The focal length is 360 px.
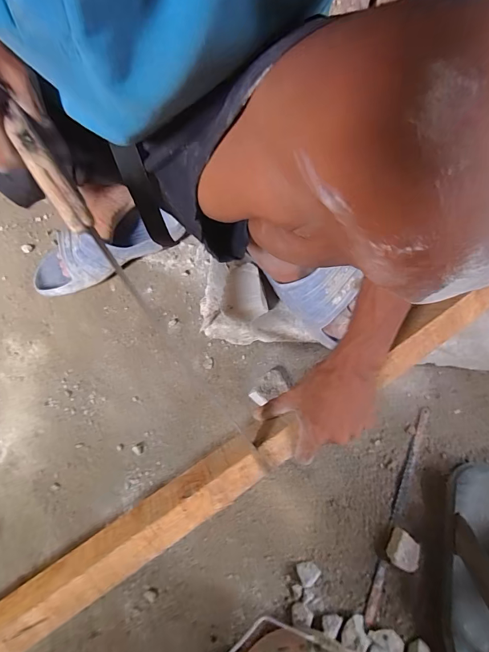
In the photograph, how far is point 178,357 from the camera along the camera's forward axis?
580mm

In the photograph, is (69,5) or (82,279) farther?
(82,279)

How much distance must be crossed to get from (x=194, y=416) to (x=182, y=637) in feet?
0.855

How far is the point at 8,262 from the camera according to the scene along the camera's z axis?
2.130 feet

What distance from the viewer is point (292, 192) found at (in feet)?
0.561

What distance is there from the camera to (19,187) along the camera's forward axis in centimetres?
44.1

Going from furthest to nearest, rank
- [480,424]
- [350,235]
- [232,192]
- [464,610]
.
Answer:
[480,424], [464,610], [232,192], [350,235]

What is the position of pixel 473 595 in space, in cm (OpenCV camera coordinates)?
(28.0, 32.9, 44.3)

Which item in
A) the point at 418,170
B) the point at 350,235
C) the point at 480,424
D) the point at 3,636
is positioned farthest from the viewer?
the point at 480,424

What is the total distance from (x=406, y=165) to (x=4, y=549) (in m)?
0.612

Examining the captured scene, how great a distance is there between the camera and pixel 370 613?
446 millimetres

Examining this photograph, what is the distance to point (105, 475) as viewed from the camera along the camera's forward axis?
1.686 ft

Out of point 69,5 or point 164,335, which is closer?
point 69,5

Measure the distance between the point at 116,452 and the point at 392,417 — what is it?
1.336 feet

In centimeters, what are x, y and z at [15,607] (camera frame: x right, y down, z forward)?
(-24.0, 29.4, 37.9)

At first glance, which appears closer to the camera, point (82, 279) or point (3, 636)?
point (3, 636)

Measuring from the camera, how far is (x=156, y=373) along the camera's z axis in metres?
0.572

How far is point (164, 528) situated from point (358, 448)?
0.940 feet

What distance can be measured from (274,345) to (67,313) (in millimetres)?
348

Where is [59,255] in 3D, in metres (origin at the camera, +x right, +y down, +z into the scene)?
(-0.315, -0.121, 0.618)

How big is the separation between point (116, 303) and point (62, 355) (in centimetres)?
11.7

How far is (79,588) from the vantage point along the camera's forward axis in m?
0.369

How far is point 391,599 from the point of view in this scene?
45.2cm
